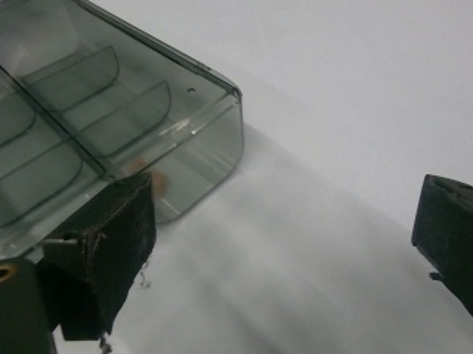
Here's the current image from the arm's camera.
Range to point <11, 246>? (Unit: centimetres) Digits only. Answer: 15.5
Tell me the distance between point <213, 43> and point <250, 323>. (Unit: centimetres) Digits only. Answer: 21.2
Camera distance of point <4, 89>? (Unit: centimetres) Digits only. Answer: 23.4
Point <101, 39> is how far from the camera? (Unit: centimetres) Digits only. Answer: 21.5
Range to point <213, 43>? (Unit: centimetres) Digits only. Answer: 25.8
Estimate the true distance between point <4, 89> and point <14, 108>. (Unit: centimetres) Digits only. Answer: 2.9
